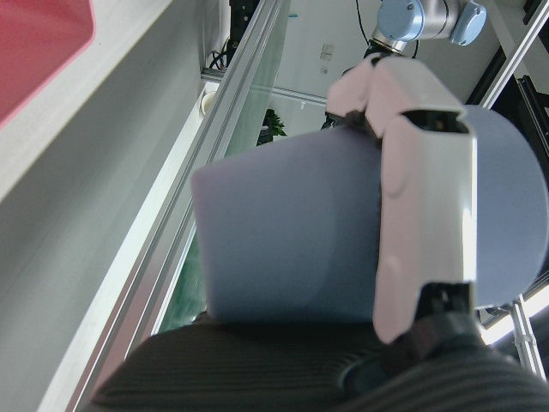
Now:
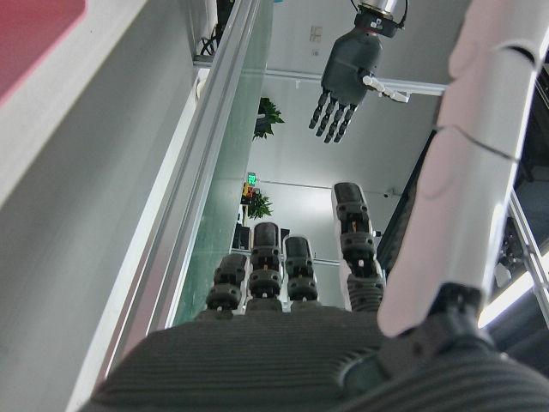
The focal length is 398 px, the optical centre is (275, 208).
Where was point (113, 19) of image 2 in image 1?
[124, 32]
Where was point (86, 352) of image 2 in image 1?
[58, 365]
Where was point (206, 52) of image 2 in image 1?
[215, 66]
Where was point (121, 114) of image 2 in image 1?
[121, 126]
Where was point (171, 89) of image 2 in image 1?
[176, 102]
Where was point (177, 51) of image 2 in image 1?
[186, 64]
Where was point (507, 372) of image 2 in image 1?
on the gripper
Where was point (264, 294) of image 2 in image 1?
hidden
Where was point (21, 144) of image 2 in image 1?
[14, 156]
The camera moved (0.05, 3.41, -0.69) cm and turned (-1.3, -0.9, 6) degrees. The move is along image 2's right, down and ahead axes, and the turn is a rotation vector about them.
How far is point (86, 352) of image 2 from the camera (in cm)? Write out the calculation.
Match in image 1: (58, 365)
Lens distortion: small
With the camera's turn undone = (58, 365) rotated by (1.3, 0.9, -6) degrees = (85, 375)
Disparity in y = 375 − 352 = 23 px
Pixels from centre = 375 − 208 = 167 px
Depth = (focal length × move down − pixels from centre × move ahead) ÷ disparity = (398 × 3.41 − 167 × (-0.69)) ÷ 23 = (1357.18 − (-115.23)) ÷ 23 = 1472.41 ÷ 23 = 64.0 cm
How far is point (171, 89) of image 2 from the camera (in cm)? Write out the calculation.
Match in image 1: (176, 102)
Lens distortion: small
With the camera's turn undone = (176, 102) rotated by (1.3, 0.9, -6) degrees = (171, 103)
Disparity in y = 103 − 89 = 14 px
Pixels from centre = 103 − 208 = -105 px
Depth = (focal length × move down − pixels from centre × move ahead) ÷ disparity = (398 × 3.41 − (-105) × (-0.69)) ÷ 14 = (1357.18 − 72.45) ÷ 14 = 1284.73 ÷ 14 = 91.8 cm
